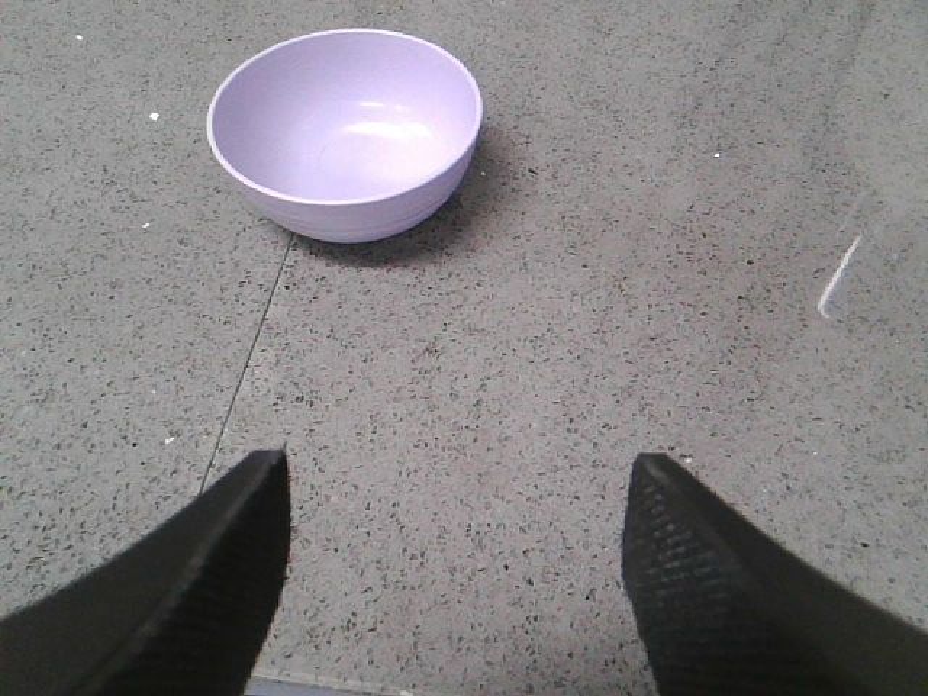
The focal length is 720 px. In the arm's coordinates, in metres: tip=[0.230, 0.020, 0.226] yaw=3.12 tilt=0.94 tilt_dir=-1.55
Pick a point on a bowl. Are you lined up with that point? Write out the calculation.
Bowl: at (345, 129)
Where the gripper would land if lowered vertically: (475, 659)
Error right in the picture ≈ -0.073 m
Error up in the picture ≈ 0.271 m
Picture right, in the arm's axes = (cos(yaw), sin(yaw)) = (cos(3.12), sin(3.12)) = (-1.000, 0.022)
Picture up, in the arm's axes = (-sin(yaw), cos(yaw)) = (-0.022, -1.000)
Move = error right * picture right + error up * picture up = -0.073 * (-1.000, 0.022) + 0.271 * (-0.022, -1.000) = (0.067, -0.273) m
Goal = tip + move = (0.230, 0.020) + (0.067, -0.273) = (0.297, -0.253) m
Distance to move = sqrt(0.067^2 + (-0.273)^2) = 0.281 m
Lined up (within 0.02 m)? 0.281 >= 0.02, so no
